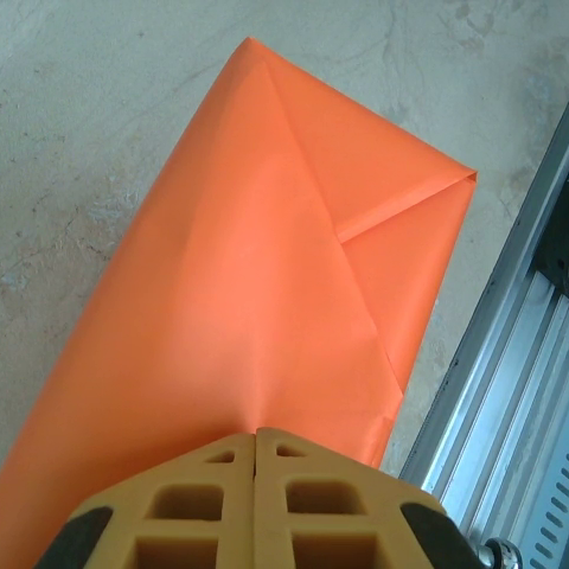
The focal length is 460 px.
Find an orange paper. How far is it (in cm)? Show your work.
Location: (263, 296)
Edge pixels: (93, 297), (381, 451)
Size in the image = √((381 − 93)² + (451 − 297)²) = 327 px
Actual size ≈ 7.1 cm
Distance from the camera = focal length × actual size / size in the image = 460 × 7.1 / 327 = 10.0 cm
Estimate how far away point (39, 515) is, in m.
0.080
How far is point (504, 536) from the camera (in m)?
0.300
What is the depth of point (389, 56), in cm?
31.6
